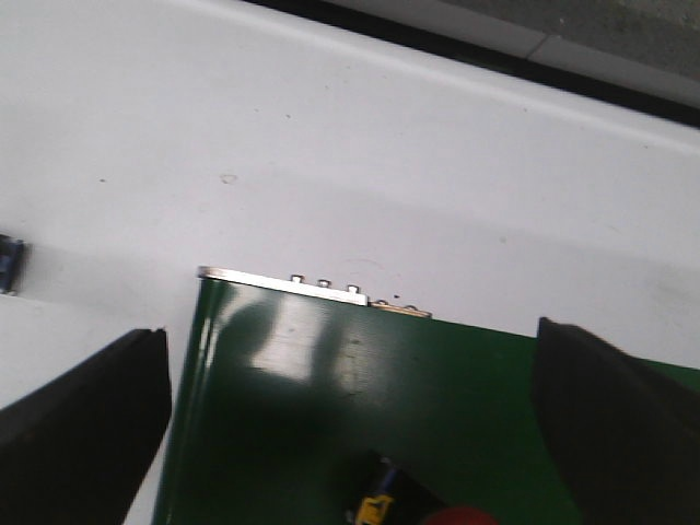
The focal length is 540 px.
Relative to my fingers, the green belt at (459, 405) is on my right.
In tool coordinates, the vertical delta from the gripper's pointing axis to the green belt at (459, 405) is 9 centimetres down.
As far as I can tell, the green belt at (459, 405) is 26 centimetres from the camera.
